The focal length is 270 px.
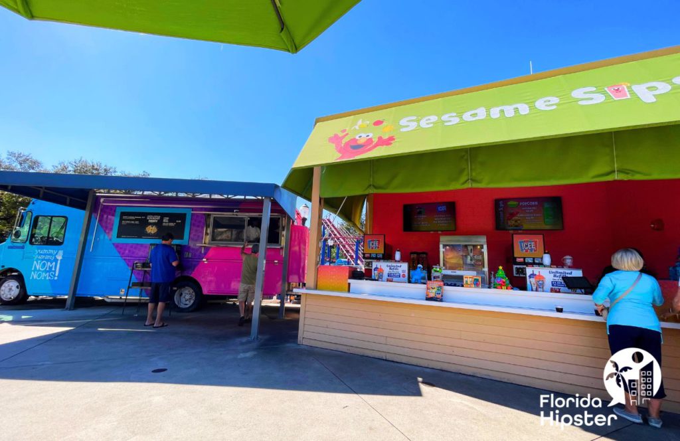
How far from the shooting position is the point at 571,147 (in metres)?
3.55

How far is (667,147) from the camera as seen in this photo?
3.09 meters

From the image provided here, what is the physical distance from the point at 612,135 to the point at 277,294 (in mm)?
6742

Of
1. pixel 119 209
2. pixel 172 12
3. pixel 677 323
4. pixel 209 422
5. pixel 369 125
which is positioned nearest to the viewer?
pixel 172 12

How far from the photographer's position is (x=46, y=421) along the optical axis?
2.24 meters

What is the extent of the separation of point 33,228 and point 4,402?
6856 mm

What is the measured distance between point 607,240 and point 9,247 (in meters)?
13.1

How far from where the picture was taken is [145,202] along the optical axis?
7.25 meters

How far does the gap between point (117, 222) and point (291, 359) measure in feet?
20.7

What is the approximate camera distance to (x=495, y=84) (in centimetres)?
396

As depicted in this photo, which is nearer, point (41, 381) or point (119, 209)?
point (41, 381)

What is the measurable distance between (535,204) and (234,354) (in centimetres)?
574

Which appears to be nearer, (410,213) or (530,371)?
(530,371)

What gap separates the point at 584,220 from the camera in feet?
15.6

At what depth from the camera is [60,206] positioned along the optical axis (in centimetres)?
735

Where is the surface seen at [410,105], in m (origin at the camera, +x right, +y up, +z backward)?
(1.14, 1.85, -4.39)

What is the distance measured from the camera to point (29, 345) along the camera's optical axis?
13.3 feet

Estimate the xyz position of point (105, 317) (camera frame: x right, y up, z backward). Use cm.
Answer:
(-529, -218, -617)

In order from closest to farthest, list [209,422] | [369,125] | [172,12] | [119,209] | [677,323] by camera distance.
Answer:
[172,12], [209,422], [677,323], [369,125], [119,209]

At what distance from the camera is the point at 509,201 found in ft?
17.1

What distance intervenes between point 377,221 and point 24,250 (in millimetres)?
8983

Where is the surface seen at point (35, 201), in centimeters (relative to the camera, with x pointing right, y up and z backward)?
(-811, 50, -727)

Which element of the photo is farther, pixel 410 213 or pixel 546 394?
pixel 410 213
